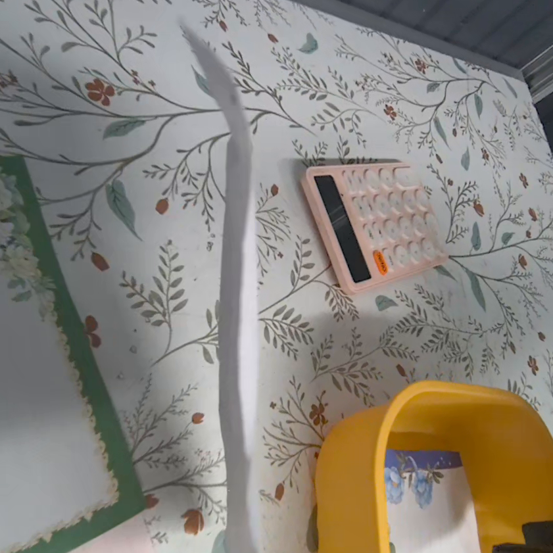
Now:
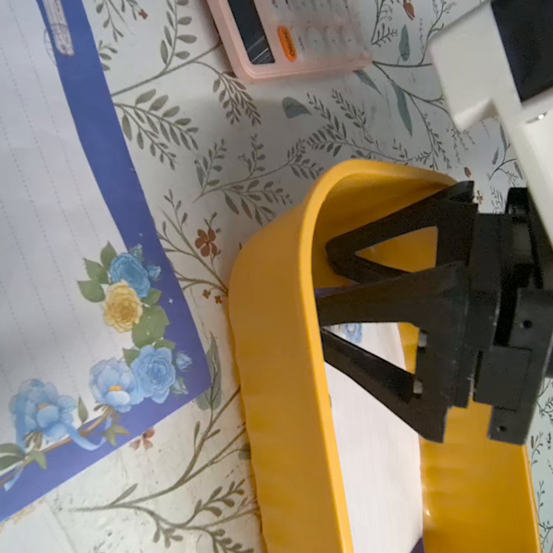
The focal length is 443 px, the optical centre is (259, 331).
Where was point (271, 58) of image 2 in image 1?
[368, 275]
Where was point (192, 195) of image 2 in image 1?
[309, 378]
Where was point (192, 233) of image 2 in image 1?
[308, 407]
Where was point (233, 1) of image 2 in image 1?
[342, 241]
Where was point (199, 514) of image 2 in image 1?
out of view
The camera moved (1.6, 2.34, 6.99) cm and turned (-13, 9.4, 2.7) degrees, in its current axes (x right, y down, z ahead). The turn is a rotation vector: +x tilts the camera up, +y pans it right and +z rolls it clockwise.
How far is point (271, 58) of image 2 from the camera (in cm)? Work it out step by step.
Same point in image 1: (368, 275)
Lens distortion: small, but non-square pixels can throw off triangulation
Depth ≈ 22.3 cm
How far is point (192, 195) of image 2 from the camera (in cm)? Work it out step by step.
Same point in image 1: (309, 378)
Lens distortion: small, but non-square pixels can throw off triangulation
Depth ≈ 20.4 cm
